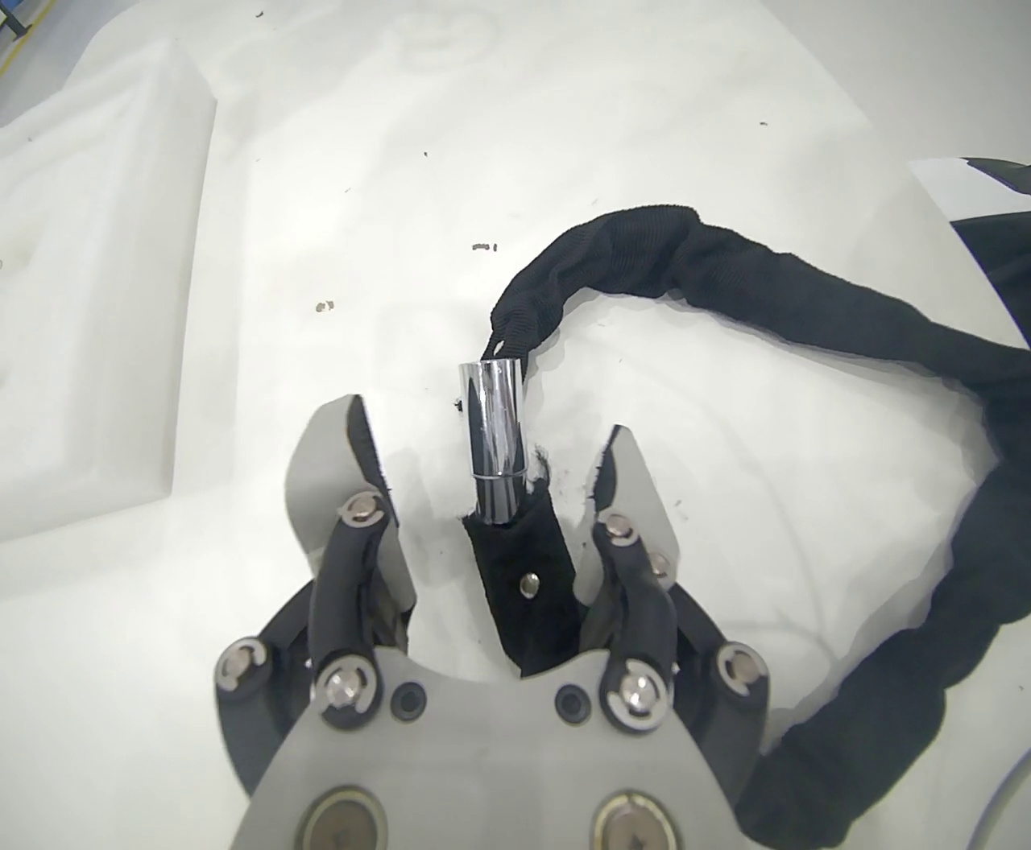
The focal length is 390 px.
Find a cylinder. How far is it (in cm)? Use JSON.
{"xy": [492, 385], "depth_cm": 11.2}
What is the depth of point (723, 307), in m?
0.146
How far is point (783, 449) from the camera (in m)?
0.129
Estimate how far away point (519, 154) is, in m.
0.195
